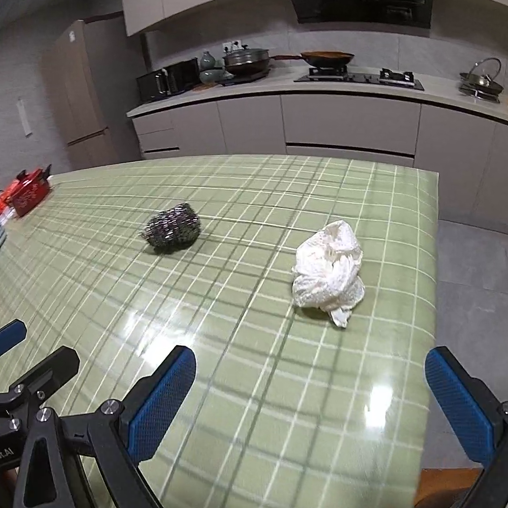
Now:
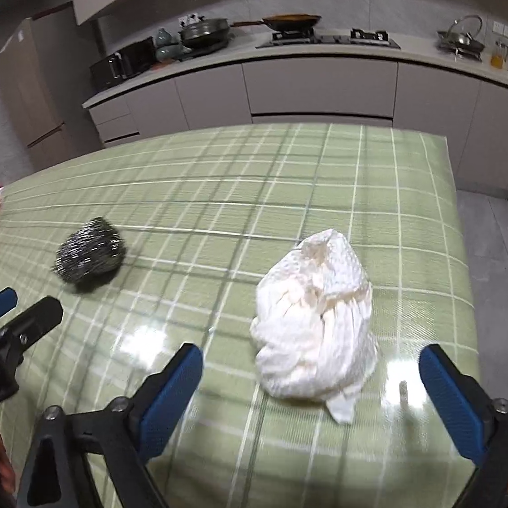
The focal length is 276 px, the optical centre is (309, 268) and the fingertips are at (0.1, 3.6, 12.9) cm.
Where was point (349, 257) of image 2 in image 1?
[350, 234]
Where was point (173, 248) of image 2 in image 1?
[238, 231]
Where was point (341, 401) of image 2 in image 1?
[340, 313]
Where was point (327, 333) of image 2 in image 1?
[334, 270]
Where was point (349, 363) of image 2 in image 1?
[345, 285]
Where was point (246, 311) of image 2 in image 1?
[287, 268]
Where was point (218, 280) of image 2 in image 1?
[269, 250]
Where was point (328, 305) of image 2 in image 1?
[336, 258]
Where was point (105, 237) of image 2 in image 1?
[189, 217]
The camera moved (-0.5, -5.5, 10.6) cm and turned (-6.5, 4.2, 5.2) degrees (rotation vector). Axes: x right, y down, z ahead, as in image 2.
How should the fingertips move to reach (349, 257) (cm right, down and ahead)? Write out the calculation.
Same point in image 1: (350, 234)
Lens distortion: small
Corrected for the turn = (350, 234) rotated by (6.5, -4.2, -5.2) degrees = (325, 199)
Parallax in y = 199 - 257 = -58 px
Pixels from centre = 199 - 268 = -69 px
Depth = (focal length * move down - pixels from centre * move ahead) / parallax = (276 * (-5.5) - (-69) * 10.6) / (-58) = (-1518 - (-731.4)) / (-58) = -786.6 / (-58) = 13.6 cm
Right of the camera = (x - centre x) * depth / focal length = (349 - 309) * 13.6 / 276 = 2.0 cm
Down from the camera = (y - centre y) * depth / focal length = (257 - 268) * 13.6 / 276 = -0.5 cm
From the fingertips = (right, down, depth) - fingertips = (2.0, -0.5, 13.6) - (0.1, 3.6, 12.9) = (1.9, -4.1, 0.7) cm
Between the fingers? no
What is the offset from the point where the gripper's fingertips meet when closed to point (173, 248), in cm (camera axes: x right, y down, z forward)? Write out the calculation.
Same point in image 1: (238, 231)
Lens distortion: noticeable, but triangulation still works here
Corrected for the turn = (238, 231) rotated by (6.5, -4.2, -5.2) degrees = (210, 205)
Parallax in y = 205 - 248 = -43 px
Pixels from centre = 205 - 268 = -63 px
Depth = (focal length * move down - pixels from centre * move ahead) / parallax = (276 * (-5.5) - (-63) * 10.6) / (-43) = (-1518 - (-667.8)) / (-43) = -850.2 / (-43) = 19.8 cm
Right of the camera ≈ -10.8 cm
Down from the camera ≈ -1.6 cm
From the fingertips = (right, down, depth) - fingertips = (-10.8, -1.6, 19.8) - (0.1, 3.6, 12.9) = (-10.9, -5.2, 6.9) cm
Between the fingers? no
